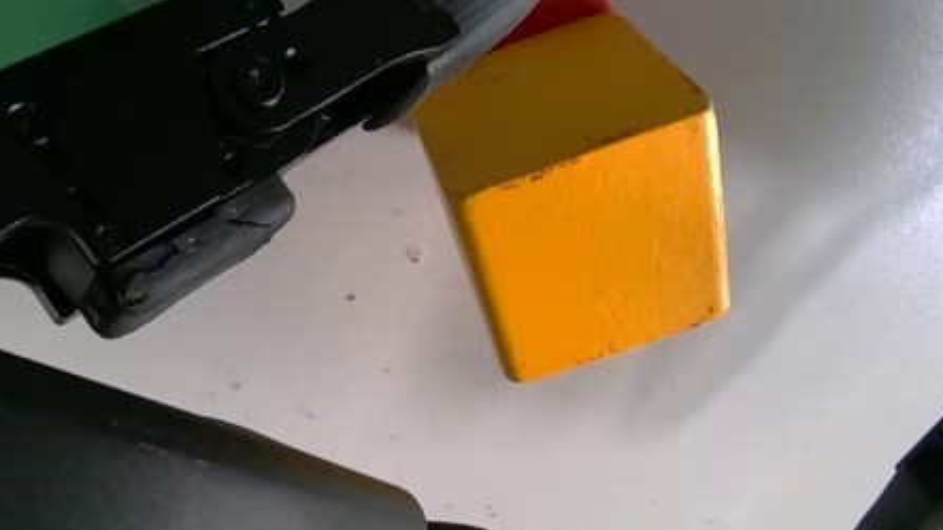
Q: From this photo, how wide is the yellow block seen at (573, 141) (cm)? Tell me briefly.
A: The yellow block seen at (573, 141) has a width of 4.4 centimetres.
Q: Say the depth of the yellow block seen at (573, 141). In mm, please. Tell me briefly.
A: The range from the camera to the yellow block seen at (573, 141) is 138 millimetres.
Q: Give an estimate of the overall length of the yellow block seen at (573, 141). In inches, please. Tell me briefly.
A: The longest side of the yellow block seen at (573, 141) is approximately 2.5 inches.
